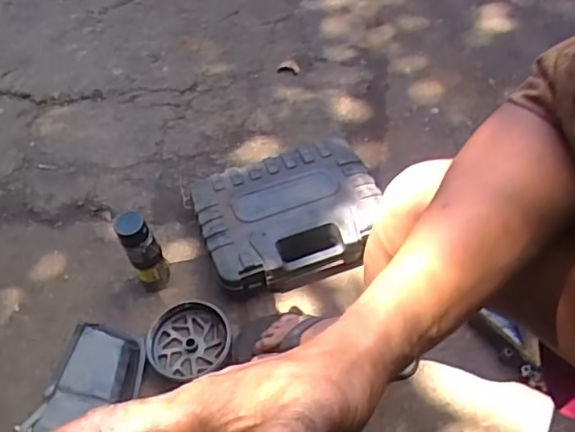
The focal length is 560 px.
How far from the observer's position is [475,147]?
1.165 ft

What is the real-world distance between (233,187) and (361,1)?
71.1 centimetres

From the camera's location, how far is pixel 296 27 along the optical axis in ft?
4.53

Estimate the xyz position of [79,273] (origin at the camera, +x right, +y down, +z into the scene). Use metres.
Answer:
(-0.390, 0.108, 1.045)

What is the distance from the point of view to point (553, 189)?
13.41 inches

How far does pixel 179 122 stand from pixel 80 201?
28.2cm

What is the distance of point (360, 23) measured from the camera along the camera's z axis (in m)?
1.40

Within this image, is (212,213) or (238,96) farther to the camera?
(238,96)

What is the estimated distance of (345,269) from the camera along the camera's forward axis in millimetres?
991

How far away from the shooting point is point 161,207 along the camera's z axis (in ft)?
3.66

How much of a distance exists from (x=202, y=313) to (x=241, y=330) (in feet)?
0.25

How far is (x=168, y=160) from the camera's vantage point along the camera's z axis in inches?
46.83

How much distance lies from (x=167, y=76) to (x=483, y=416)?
992mm

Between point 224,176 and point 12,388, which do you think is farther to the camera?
point 224,176

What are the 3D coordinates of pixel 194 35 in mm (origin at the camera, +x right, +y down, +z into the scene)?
(-236, -459, 1415)

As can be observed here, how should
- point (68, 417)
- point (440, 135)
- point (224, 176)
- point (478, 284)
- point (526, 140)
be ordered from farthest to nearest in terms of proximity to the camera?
point (440, 135)
point (224, 176)
point (68, 417)
point (526, 140)
point (478, 284)

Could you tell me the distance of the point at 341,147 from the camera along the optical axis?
3.593 feet

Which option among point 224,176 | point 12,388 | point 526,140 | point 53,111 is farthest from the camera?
point 53,111

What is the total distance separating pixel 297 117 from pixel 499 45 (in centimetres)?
51.0

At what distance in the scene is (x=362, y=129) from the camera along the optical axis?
1.20 meters

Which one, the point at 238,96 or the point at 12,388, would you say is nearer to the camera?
the point at 12,388

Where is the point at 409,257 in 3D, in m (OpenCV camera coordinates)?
(0.067, 0.023, 0.307)

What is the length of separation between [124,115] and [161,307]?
513 mm
